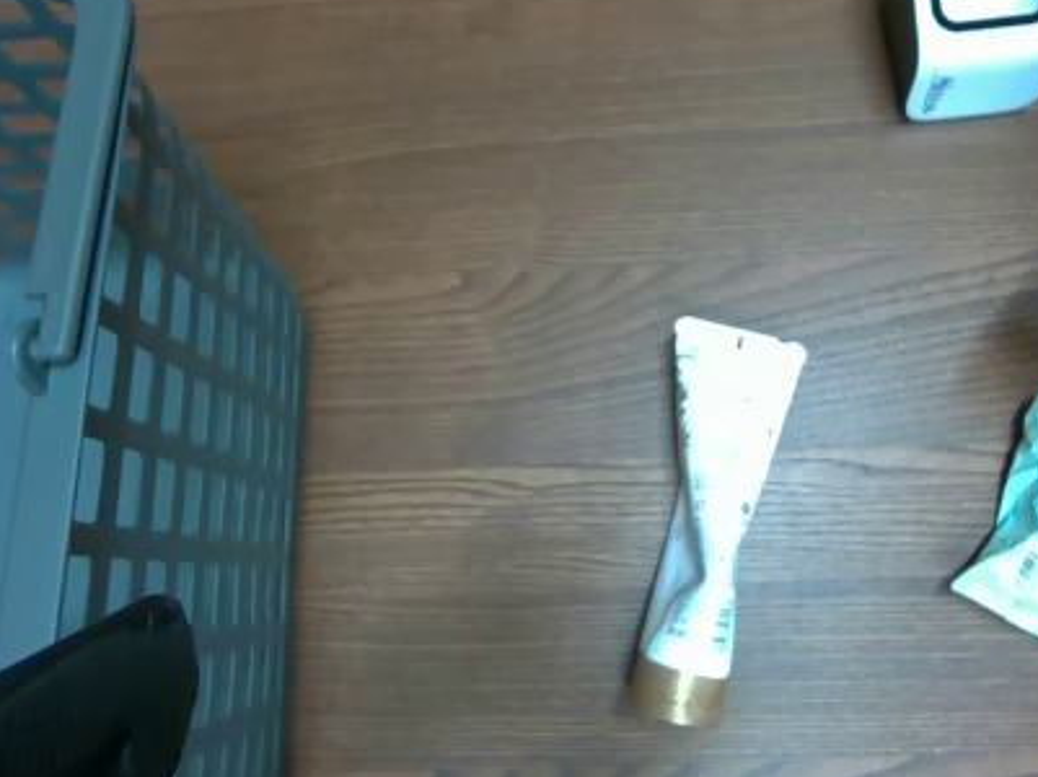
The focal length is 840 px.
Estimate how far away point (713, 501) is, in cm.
44.1
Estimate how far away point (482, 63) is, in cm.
56.6
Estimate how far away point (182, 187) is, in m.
0.335
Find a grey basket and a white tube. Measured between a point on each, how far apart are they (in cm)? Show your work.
Grey basket: pixel (50, 332), depth: about 22.7 cm
White tube: pixel (733, 366), depth: about 47.0 cm
Offset across the image: about 21.9 cm
Depth offset = 47.0 - 22.7 = 24.3 cm
Distance = sqrt(offset across the image^2 + depth offset^2) = sqrt(21.9^2 + 24.3^2) = 32.7 cm
